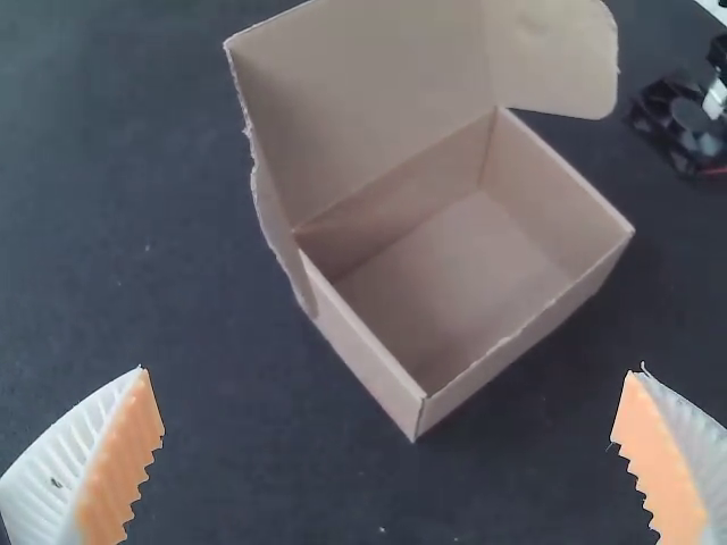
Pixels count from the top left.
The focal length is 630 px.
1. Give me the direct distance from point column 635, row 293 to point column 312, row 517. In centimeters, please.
Best guess: 28.3 centimeters.
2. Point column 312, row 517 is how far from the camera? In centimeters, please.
Approximately 36.5 centimeters.
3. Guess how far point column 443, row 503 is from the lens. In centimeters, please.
37.1 centimeters from the camera.
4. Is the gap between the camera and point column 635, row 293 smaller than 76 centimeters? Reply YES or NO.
YES
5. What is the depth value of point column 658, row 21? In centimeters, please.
Estimated at 61.7 centimeters.
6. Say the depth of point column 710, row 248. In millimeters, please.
It's 466 millimeters away.
